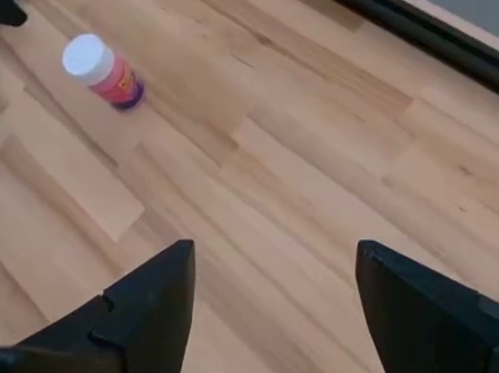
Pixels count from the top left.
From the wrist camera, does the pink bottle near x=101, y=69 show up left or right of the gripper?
left
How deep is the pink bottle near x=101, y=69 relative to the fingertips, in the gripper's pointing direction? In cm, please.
26.6 cm
